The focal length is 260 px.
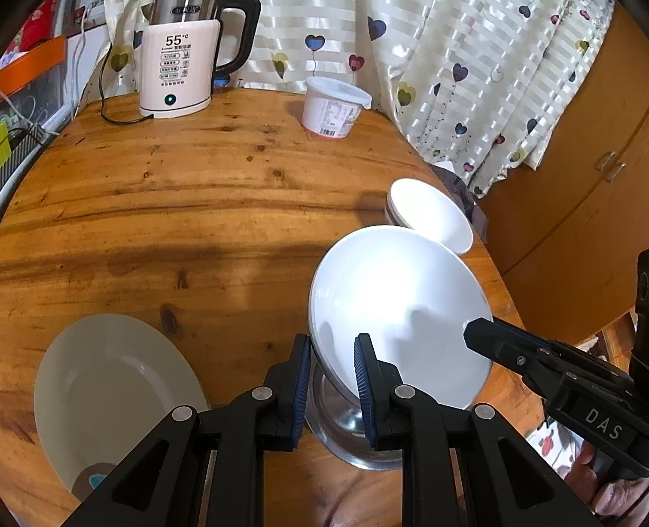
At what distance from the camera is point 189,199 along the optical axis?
26.2 cm

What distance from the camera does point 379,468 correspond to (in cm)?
12.9

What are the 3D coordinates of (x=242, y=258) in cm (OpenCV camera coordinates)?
(-7.7, -0.5, 24.0)

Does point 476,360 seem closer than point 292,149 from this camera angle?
Yes

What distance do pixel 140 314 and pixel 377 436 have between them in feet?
0.675

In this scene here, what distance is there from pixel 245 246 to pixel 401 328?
0.164m

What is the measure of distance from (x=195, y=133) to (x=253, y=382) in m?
0.362

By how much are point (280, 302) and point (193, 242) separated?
0.103 meters

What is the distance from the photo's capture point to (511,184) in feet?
2.683

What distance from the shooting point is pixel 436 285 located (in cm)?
16.3

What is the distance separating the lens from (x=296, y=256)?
10.25 inches

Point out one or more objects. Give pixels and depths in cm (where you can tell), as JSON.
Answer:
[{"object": "lidded white tub", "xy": [332, 109], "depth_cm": 37.6}, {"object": "cream plate", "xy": [113, 395]}, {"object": "electric kettle", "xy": [181, 60]}, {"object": "steel bowl", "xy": [345, 434], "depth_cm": 14.9}]

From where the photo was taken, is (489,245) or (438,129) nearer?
(438,129)

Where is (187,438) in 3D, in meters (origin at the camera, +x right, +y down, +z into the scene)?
(-0.038, 0.047, 0.053)

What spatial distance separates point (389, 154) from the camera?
0.464 metres

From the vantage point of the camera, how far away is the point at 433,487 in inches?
1.53

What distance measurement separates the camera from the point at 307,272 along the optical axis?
25.3 centimetres

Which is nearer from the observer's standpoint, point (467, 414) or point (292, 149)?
point (467, 414)
